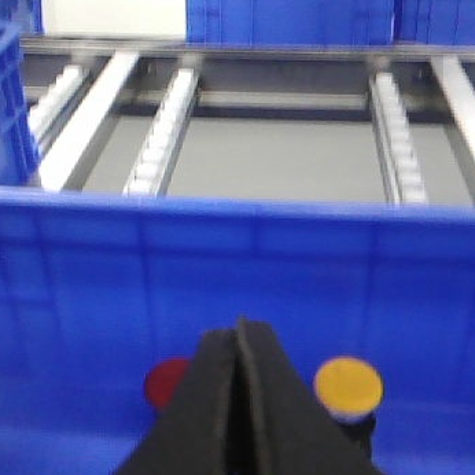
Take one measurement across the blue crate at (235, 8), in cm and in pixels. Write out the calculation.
True size ≈ 42.1 cm
Opposite edges: (187, 8), (393, 8)
Size in pixels = 393 − 187 = 206 px
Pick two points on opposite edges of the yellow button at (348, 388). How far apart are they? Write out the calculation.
True size ≈ 3.5 cm
Opposite edges: (348, 357), (348, 415)
Size in pixels = 415 − 357 = 58 px
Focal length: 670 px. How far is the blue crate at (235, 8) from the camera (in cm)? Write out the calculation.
Depth = focal length × true size / size in pixels = 670 × 42.1 / 206 = 136.9 cm
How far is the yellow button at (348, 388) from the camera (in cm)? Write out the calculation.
Depth = focal length × true size / size in pixels = 670 × 3.5 / 58 = 40.4 cm
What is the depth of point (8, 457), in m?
0.440
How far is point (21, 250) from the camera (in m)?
0.426
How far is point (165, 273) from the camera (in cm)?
42.2
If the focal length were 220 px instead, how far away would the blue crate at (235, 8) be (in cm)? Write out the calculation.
Depth = focal length × true size / size in pixels = 220 × 42.1 / 206 = 45.0 cm
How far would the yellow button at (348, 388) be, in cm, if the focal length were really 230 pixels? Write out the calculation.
Depth = focal length × true size / size in pixels = 230 × 3.5 / 58 = 13.9 cm
